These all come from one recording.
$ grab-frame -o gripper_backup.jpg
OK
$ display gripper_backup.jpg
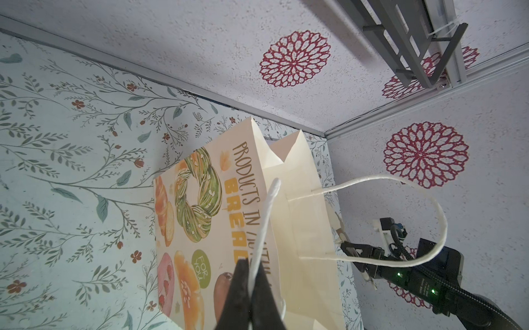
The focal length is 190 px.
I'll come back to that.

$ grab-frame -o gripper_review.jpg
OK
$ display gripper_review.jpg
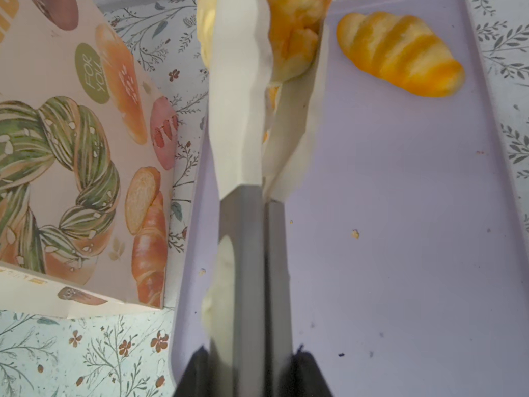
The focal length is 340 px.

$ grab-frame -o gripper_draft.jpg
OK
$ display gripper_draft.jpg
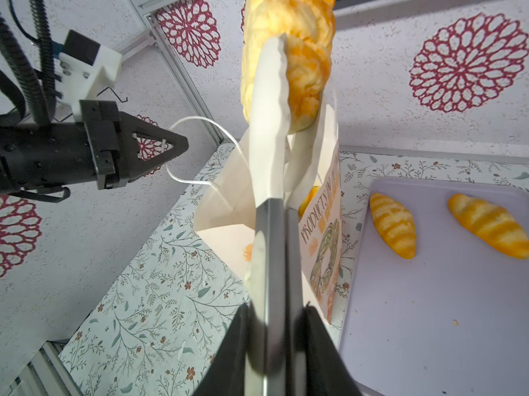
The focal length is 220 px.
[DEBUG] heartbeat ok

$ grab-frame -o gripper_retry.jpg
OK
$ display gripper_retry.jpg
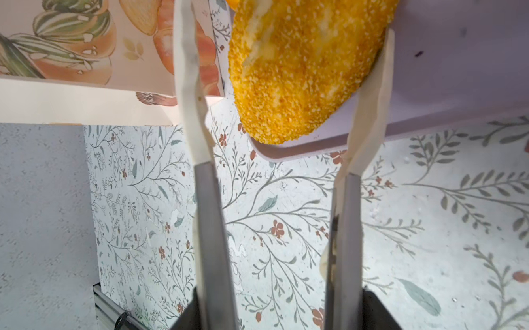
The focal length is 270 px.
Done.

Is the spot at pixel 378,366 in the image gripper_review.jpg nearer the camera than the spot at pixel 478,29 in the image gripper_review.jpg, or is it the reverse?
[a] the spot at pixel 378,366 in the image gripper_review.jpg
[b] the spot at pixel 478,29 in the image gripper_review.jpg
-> a
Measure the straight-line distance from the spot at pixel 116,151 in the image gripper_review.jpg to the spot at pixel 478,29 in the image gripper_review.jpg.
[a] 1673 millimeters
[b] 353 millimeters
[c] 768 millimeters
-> b
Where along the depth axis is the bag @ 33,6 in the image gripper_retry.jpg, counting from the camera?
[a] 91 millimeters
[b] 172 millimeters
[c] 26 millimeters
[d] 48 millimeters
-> b
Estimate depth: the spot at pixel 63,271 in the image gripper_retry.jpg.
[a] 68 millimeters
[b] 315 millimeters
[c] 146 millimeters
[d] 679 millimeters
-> d
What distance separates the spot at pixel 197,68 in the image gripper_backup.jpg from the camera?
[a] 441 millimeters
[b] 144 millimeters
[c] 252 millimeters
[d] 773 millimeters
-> a
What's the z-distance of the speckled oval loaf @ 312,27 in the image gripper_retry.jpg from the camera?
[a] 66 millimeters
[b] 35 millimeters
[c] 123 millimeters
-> c
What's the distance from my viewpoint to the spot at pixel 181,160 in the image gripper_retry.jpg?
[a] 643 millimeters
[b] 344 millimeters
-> b
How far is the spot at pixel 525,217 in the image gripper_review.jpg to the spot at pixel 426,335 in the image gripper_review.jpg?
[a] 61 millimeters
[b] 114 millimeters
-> b
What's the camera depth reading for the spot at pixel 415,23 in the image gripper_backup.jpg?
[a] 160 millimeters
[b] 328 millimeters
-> b
